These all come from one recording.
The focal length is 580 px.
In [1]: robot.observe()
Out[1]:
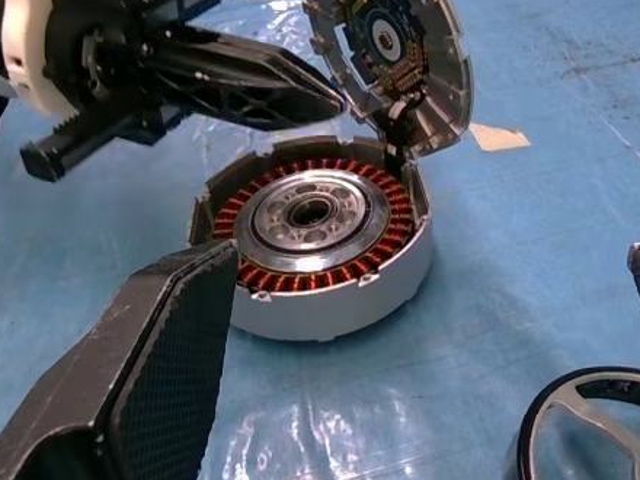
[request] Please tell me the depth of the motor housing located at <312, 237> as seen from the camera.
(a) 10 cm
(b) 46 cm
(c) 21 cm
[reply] (c)
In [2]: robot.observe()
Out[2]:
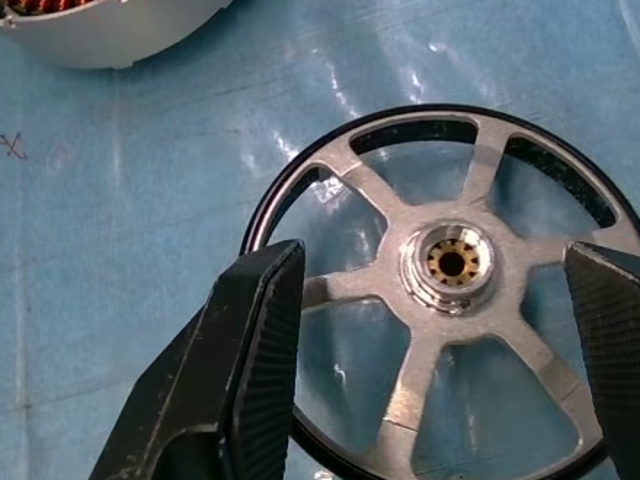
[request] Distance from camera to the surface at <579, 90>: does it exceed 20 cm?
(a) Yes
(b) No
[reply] (b)
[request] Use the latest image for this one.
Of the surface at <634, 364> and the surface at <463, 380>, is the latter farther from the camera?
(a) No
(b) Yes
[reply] (b)
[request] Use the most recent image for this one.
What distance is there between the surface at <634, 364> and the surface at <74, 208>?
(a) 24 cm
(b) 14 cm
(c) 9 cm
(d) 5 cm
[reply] (b)
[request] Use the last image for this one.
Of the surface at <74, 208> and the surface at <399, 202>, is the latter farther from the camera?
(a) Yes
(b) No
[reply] (b)
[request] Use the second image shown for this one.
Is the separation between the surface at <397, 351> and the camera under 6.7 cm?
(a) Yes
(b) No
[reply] (b)
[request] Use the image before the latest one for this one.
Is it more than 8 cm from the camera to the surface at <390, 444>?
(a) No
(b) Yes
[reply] (b)
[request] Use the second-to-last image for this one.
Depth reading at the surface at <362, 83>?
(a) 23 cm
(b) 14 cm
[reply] (a)
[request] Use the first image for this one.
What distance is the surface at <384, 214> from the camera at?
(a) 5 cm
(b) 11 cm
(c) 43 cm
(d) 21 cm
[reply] (d)
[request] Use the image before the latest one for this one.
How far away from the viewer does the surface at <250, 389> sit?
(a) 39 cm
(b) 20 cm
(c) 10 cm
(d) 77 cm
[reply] (b)
